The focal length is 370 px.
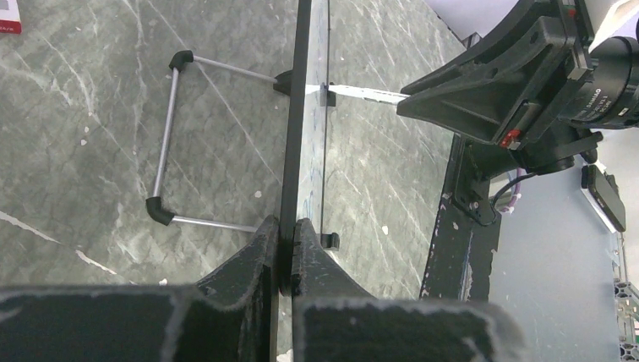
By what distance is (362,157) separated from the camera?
1.406 feet

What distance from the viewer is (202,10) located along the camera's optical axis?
0.355 m

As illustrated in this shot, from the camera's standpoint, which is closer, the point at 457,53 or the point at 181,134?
the point at 181,134

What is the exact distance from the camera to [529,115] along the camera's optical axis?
26.5 centimetres

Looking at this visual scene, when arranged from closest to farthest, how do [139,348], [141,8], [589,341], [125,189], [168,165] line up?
1. [139,348]
2. [125,189]
3. [168,165]
4. [141,8]
5. [589,341]

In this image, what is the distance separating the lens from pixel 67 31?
27.6 centimetres

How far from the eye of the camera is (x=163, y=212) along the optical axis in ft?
0.908

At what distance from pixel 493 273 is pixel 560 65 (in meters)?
0.355

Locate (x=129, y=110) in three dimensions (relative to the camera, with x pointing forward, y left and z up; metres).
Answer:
(0.288, 0.154, 0.057)

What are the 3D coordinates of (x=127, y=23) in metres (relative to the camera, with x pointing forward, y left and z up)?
(0.306, 0.166, 0.136)

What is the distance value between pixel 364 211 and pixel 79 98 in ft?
0.943

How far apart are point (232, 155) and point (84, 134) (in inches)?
4.60

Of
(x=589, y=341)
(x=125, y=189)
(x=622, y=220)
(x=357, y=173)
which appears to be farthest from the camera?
(x=622, y=220)

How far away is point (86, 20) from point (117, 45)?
28mm

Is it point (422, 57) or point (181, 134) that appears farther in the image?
point (422, 57)

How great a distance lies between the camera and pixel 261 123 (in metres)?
0.358

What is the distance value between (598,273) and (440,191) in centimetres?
45.1

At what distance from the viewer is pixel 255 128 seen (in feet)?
1.156

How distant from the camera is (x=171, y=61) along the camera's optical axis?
0.318m

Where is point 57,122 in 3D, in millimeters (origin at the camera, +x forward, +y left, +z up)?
(255, 191, 43)

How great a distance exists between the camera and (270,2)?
16.23 inches

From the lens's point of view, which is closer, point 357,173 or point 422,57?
point 357,173

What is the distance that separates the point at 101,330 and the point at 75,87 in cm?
30.2
